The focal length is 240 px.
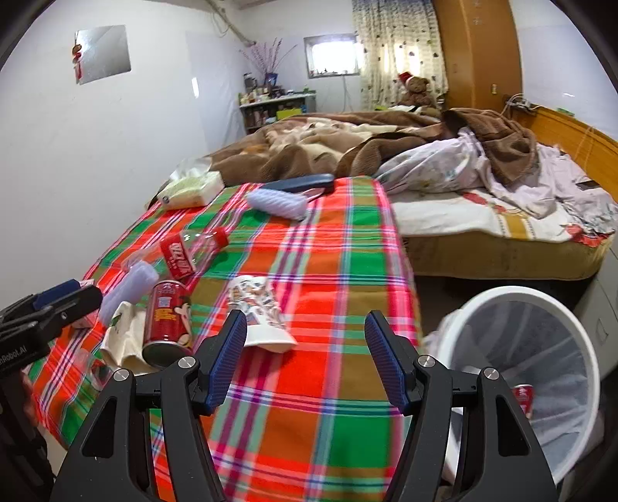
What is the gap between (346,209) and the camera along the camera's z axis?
0.378 meters

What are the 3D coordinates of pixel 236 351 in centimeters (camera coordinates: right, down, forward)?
(-3.0, 4.2, 9.7)

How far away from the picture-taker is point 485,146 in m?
0.599

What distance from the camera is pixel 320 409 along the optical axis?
0.509ft

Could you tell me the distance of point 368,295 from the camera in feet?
0.771

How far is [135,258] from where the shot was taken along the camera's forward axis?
13.85 inches

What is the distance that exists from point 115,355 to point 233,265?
7.44 inches

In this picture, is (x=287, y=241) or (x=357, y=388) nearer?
(x=357, y=388)

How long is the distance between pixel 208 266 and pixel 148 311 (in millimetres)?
125

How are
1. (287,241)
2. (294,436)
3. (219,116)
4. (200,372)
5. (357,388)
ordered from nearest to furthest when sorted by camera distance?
(200,372), (294,436), (357,388), (287,241), (219,116)

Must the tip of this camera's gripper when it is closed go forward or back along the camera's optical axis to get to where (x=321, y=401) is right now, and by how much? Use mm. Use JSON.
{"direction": "forward", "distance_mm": 31}

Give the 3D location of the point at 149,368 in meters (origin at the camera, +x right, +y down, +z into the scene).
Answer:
(-0.153, 0.112, 0.182)

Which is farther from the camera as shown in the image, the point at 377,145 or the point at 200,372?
the point at 377,145

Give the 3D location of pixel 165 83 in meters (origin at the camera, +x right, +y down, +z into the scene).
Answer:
(-0.934, -1.171, 1.095)

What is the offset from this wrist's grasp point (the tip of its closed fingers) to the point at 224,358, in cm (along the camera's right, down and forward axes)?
(-3.1, 0.3, -4.7)

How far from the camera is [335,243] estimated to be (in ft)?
1.030

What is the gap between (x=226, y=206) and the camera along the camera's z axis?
0.449m

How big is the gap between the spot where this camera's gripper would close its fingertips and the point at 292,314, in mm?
105

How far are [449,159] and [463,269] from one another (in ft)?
1.054

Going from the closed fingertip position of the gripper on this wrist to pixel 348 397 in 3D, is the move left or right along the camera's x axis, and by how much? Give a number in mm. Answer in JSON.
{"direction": "right", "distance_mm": 34}

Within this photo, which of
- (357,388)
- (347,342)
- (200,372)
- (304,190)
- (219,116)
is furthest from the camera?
(219,116)

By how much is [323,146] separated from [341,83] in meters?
1.961

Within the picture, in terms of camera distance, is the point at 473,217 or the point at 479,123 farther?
the point at 479,123

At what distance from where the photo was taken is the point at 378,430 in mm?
133

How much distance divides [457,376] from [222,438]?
6.74 inches

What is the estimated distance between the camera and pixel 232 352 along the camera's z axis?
93 mm

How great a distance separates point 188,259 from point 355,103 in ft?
8.414
